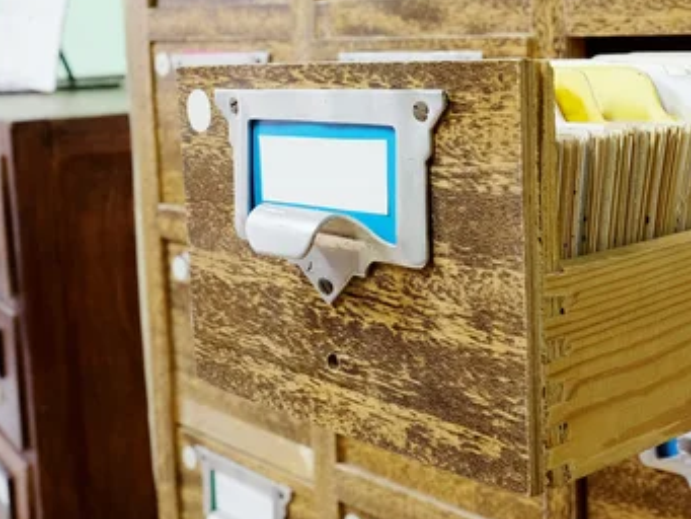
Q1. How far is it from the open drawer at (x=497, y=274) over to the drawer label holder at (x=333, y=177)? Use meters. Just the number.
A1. 0.097

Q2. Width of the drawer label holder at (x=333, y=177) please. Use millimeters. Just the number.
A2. 84

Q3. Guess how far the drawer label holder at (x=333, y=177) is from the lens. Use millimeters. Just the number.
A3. 775

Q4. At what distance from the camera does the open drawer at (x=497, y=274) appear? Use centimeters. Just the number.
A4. 70.9

